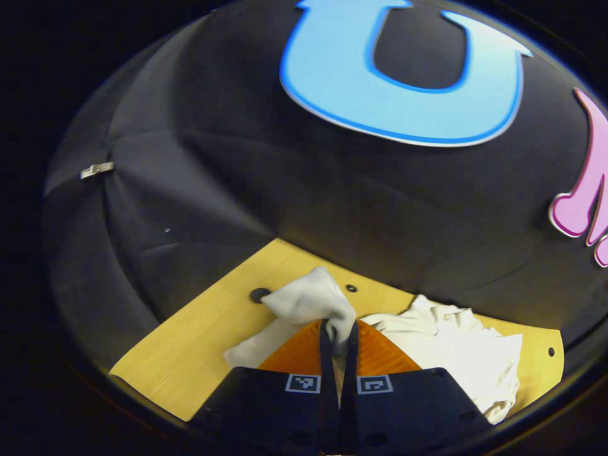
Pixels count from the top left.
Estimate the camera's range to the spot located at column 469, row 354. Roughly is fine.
23 centimeters
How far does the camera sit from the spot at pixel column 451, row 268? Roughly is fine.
27 centimeters
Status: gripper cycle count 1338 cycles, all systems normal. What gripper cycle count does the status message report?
1338 cycles
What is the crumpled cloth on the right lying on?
It is lying on a yellow, wood-like surface.
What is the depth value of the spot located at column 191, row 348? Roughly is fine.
25 centimeters
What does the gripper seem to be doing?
It seems to be picking up or handling a piece of white cloth.
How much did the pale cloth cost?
Can't tell from the photo.
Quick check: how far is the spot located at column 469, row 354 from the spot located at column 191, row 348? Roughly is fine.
53 centimeters
